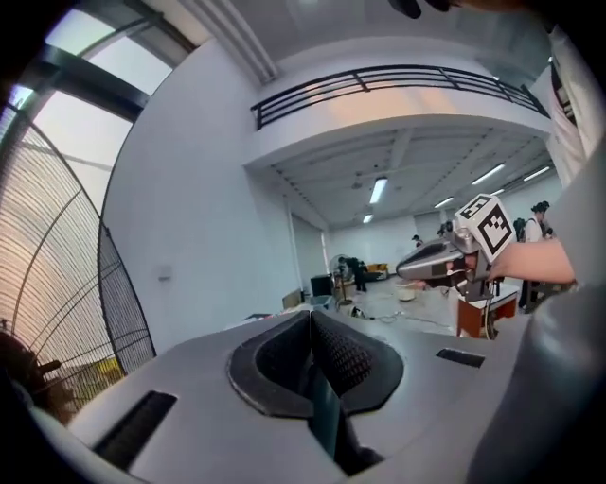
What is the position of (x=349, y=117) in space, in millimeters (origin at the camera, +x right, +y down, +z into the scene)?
(434, -1268, 1159)

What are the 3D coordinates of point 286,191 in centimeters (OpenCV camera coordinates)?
(-39.9, -96.8, 264.9)

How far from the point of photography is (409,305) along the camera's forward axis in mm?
2631

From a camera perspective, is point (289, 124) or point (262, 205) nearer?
point (289, 124)

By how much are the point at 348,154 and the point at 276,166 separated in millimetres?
1133

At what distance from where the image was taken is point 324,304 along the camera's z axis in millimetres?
1959

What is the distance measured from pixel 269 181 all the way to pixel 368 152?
162.7 centimetres

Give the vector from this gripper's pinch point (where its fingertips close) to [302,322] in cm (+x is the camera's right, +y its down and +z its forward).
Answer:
(-1.1, 0.7, -1.3)

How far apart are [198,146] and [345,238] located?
5300 mm

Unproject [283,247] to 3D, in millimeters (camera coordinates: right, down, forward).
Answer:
(-370, 88, 2222)

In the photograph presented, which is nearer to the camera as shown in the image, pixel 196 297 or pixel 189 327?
pixel 189 327

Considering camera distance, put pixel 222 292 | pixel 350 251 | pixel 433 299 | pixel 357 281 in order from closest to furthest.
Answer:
pixel 222 292 < pixel 433 299 < pixel 357 281 < pixel 350 251

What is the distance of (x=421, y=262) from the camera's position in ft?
0.65

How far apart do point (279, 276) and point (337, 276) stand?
109.56 inches

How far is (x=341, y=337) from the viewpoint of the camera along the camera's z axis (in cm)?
7.2

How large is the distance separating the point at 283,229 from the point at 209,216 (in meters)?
1.39

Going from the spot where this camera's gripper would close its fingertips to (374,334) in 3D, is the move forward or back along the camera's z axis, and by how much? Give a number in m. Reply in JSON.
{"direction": "back", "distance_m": 0.044}

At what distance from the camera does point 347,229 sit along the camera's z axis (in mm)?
5592

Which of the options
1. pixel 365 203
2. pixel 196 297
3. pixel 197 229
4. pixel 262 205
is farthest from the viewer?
pixel 365 203

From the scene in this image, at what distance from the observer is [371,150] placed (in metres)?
1.87

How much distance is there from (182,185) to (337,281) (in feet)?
13.91

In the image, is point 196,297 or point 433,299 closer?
point 196,297

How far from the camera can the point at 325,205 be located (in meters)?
4.00

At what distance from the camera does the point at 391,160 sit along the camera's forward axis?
6.720ft

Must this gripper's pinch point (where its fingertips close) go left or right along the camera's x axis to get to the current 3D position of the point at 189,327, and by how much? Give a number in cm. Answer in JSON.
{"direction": "left", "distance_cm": 76.3}

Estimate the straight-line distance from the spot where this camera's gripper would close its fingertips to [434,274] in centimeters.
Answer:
20.2

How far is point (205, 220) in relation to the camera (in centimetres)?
98.8
